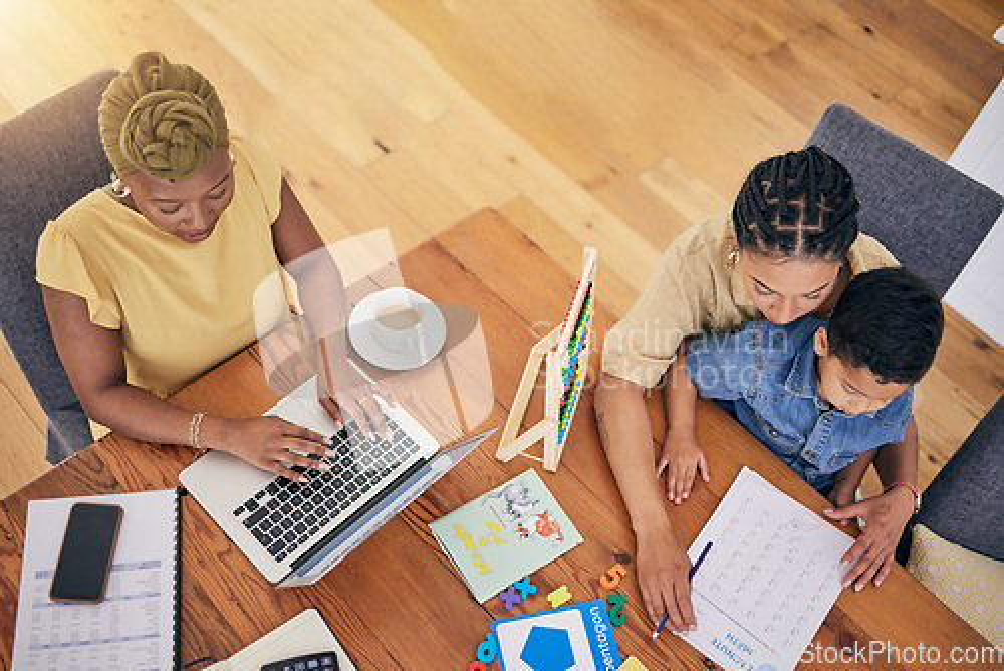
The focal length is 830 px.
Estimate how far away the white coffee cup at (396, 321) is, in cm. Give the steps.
Edges: (398, 287), (398, 353)
Real size across the line of sight ~ 11.2 cm
Size in the image = 353 - 287 = 66 px
Distance = focal length * real size / size in the image = 830 * 11.2 / 66 = 140.8 cm
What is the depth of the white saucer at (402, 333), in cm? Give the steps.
Edges: (347, 329), (446, 329)
Real size across the line of sight ~ 16.5 cm
Size in the image = 446 - 347 = 99 px
Distance = focal length * real size / size in the image = 830 * 16.5 / 99 = 138.3 cm
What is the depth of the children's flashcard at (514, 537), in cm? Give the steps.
Edges: (453, 565), (558, 502)
Real size across the line of sight ~ 18.3 cm
Size in the image = sqrt((558 - 453)**2 + (565 - 502)**2) = 122 px
Distance = focal length * real size / size in the image = 830 * 18.3 / 122 = 124.5 cm
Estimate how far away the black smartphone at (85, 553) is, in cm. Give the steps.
Edges: (98, 502), (74, 603)
Real size across the line of sight ~ 14.4 cm
Size in the image = sqrt((98 - 74)**2 + (603 - 502)**2) = 104 px
Distance = focal length * real size / size in the image = 830 * 14.4 / 104 = 114.9 cm
